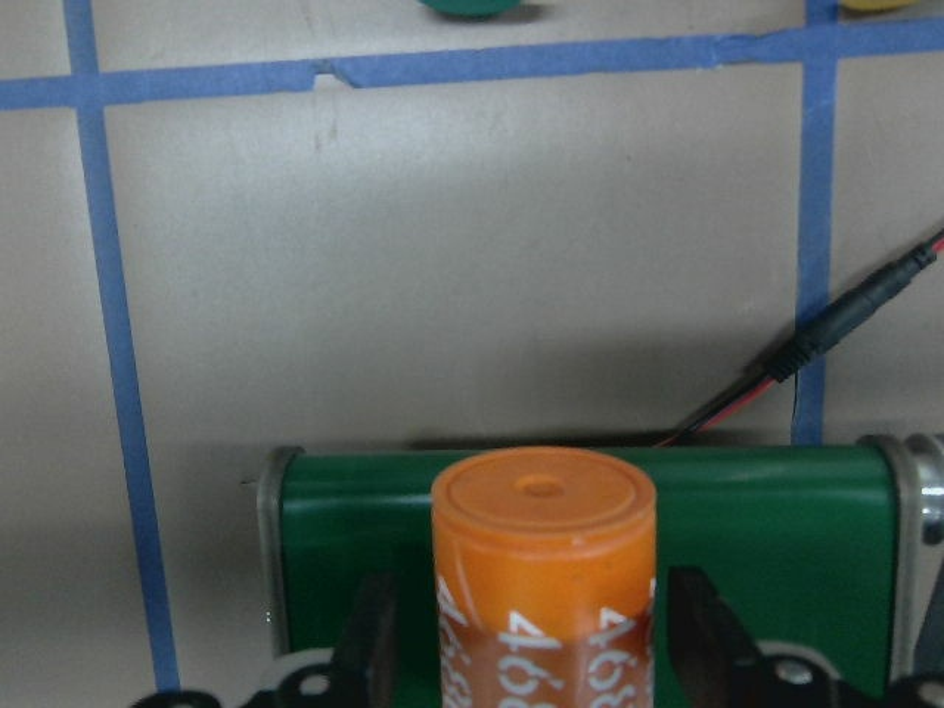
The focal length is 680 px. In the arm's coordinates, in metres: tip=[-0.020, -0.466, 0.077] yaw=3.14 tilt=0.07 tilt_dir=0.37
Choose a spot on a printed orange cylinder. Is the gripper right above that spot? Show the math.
Printed orange cylinder: at (542, 530)
Going straight down, the gripper lands at: (529, 601)
Offset right in the image ~ 0.003 m
Offset up in the image ~ 0.029 m
Image right, in the arm's axes = (cos(yaw), sin(yaw)) = (cos(3.14), sin(3.14)) = (-1.000, 0.002)
Image up, in the arm's axes = (-sin(yaw), cos(yaw)) = (-0.002, -1.000)
Move = offset right * image right + offset up * image up = 0.003 * (-1.000, 0.002) + 0.029 * (-0.002, -1.000) = (-0.003, -0.029) m
Goal = tip + move = (-0.020, -0.466) + (-0.003, -0.029) = (-0.023, -0.495) m
Distance to move = sqrt((-0.003)**2 + (-0.029)**2) = 0.029 m
Lined up (within 0.02 m)? 0.029 >= 0.02, so no
